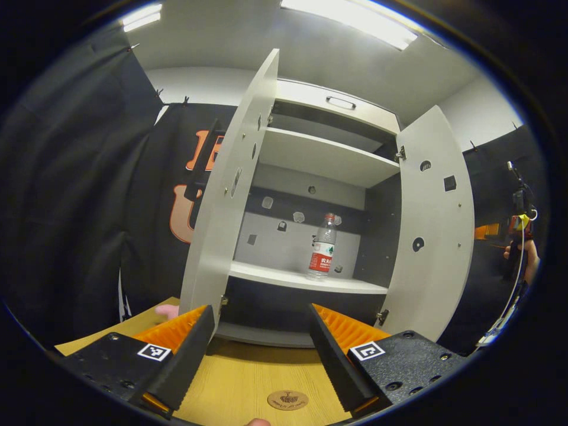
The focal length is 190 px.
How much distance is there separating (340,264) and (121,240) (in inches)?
39.24

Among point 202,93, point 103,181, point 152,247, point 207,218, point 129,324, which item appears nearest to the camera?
point 207,218

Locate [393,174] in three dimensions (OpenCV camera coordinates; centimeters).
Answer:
(40.5, -15.9, 59.6)

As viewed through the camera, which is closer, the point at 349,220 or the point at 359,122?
the point at 359,122

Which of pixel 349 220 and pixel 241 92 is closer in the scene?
pixel 349 220

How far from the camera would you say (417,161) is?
1.486ft

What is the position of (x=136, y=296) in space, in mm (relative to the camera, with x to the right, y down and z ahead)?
(-717, 481, 641)

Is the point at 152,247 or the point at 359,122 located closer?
the point at 359,122

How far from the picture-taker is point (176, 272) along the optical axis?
785 millimetres

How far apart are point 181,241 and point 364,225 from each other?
837 mm

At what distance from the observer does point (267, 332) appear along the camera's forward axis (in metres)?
0.49

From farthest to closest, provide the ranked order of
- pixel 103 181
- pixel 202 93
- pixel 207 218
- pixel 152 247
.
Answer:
pixel 202 93
pixel 152 247
pixel 103 181
pixel 207 218

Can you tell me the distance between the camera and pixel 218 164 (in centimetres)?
21.3

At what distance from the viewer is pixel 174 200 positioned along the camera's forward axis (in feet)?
2.68

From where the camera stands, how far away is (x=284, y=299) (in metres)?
0.67

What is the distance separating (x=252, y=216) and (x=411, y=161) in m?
0.61

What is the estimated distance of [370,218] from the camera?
2.356ft

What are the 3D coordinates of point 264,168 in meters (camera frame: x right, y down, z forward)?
(-0.078, -0.204, 0.748)

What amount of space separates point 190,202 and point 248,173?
587 mm

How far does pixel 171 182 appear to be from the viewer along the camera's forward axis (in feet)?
2.71

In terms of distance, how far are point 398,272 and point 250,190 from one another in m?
0.61

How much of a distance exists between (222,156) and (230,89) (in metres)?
1.63

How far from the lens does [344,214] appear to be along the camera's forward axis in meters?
0.77
